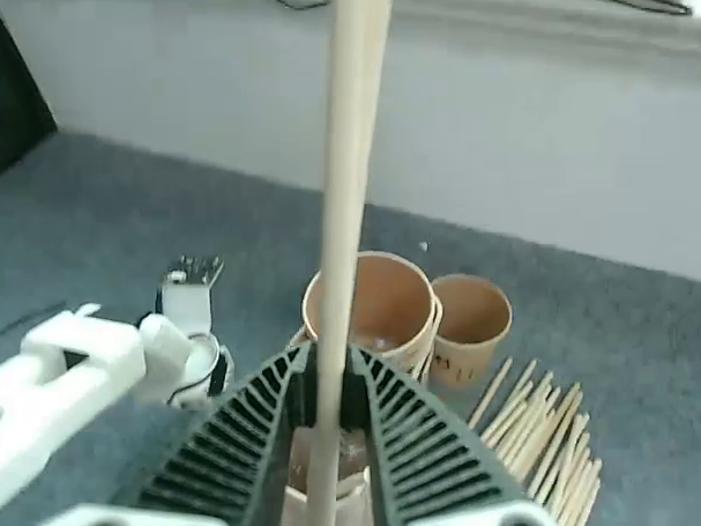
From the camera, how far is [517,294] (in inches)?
20.67

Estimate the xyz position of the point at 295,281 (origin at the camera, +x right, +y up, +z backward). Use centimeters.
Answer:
(-5.9, -2.0, -56.0)

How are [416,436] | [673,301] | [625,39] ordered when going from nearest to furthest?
[416,436] < [625,39] < [673,301]

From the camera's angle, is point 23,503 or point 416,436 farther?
point 23,503

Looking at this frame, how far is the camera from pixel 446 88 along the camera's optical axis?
497mm

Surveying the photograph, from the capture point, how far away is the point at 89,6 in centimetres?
58.6

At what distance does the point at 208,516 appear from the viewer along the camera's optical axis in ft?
0.260

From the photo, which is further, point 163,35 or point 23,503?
point 163,35

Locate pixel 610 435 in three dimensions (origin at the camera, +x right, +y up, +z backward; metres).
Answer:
(0.211, -0.140, -0.417)

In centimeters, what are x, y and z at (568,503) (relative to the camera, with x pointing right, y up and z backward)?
(16.3, -17.9, -38.4)

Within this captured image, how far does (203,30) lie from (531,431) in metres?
0.502

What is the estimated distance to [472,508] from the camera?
7.8 cm

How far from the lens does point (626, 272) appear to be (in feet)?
1.750

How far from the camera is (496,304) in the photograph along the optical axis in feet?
1.399

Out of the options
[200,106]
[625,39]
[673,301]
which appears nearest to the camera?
[625,39]

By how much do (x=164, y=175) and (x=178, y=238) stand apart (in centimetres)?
13.5

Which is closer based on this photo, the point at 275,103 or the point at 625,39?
the point at 625,39

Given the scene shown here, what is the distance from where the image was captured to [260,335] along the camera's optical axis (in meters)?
0.514

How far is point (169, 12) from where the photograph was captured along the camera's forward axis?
0.552m

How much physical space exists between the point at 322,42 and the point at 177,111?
0.236m

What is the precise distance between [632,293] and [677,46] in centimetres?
23.3

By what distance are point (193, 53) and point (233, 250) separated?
8.62 inches

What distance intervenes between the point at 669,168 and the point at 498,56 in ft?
0.618
